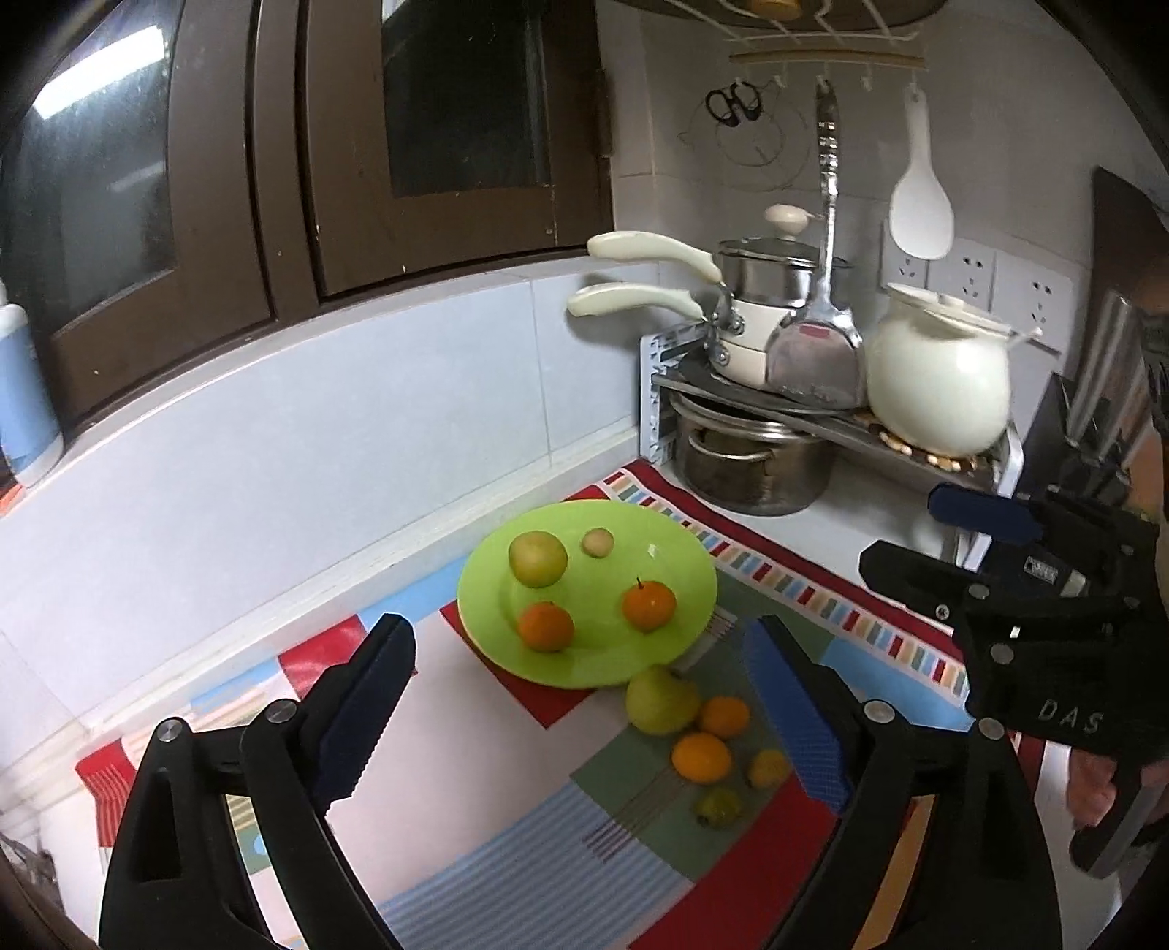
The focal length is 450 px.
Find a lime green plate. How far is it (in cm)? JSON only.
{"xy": [662, 544], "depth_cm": 41.6}
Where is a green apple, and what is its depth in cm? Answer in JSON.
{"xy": [538, 557], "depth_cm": 37.1}
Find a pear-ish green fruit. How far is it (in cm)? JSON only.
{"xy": [660, 701], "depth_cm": 25.3}
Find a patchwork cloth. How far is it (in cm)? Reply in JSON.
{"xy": [511, 802], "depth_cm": 23.5}
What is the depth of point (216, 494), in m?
0.250
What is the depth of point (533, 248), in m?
0.433
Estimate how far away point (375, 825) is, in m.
0.213
